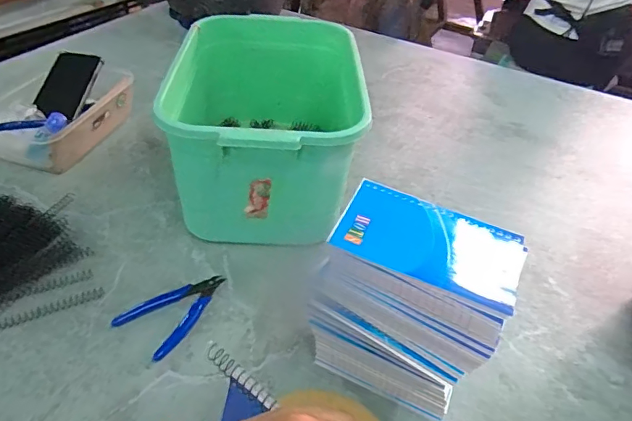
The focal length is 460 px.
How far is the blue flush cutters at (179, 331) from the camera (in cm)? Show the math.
Edges: (110, 326), (225, 279)
Actual span ≈ 13.9 cm
Span in pixels = √((225 - 110)² + (326 - 279)²) = 124 px
Depth = focal length × actual span / span in pixels = 460 × 13.9 / 124 = 51.6 cm
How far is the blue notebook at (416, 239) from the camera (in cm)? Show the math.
Edges: (344, 211), (519, 280)
Actual span ≈ 14.2 cm
Span in pixels = √((519 - 344)² + (280 - 211)²) = 188 px
Depth = focal length × actual span / span in pixels = 460 × 14.2 / 188 = 34.7 cm
